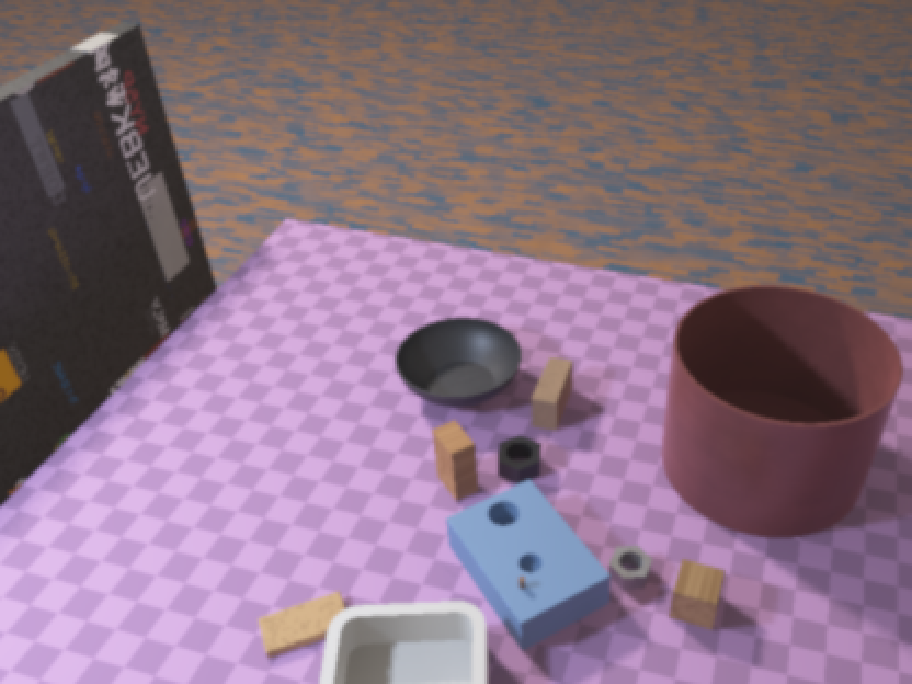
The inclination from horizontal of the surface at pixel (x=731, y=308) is 90°.
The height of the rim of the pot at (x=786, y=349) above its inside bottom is 4.1 inches.
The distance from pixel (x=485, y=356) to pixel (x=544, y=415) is 3.8 inches.
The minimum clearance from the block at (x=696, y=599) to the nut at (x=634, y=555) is 0.8 inches.
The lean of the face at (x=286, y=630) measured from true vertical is 89°.
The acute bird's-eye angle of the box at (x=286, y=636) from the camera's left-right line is 19°.
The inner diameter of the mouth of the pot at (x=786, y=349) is 5.9 inches.
